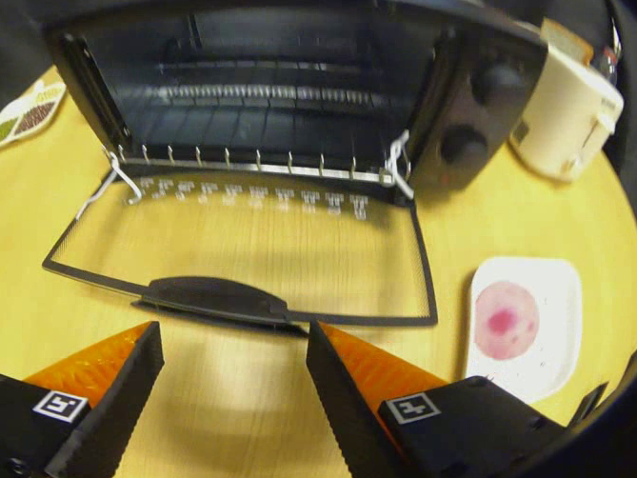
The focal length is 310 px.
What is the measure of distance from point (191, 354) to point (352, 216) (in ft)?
0.553

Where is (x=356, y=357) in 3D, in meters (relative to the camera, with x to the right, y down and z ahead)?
(0.018, 0.056, 0.118)

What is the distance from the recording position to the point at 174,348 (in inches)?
7.19

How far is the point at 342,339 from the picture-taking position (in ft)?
0.438

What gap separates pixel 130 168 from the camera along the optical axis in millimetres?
226

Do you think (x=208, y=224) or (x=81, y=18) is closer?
(x=81, y=18)

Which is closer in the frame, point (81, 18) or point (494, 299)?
point (81, 18)

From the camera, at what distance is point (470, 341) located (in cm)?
19.6

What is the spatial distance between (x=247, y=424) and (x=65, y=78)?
319mm

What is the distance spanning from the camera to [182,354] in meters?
0.181

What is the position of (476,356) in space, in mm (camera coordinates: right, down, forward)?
(126, 104, 191)

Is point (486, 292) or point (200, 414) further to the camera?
point (486, 292)

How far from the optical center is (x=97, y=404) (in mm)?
62

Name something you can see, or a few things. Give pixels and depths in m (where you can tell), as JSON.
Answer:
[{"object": "dark handle", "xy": [212, 298], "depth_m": 0.175}, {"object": "white rectangular plate", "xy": [553, 298]}, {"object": "cream-white appliance", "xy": [568, 112]}, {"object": "black toaster oven", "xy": [464, 112], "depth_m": 0.179}, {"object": "wire rack", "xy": [254, 159]}, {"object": "small flat packet", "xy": [24, 115], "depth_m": 0.249}]

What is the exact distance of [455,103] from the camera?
0.173 meters

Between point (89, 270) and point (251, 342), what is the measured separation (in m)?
0.141

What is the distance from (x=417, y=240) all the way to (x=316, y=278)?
87 millimetres

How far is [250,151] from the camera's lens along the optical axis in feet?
0.755
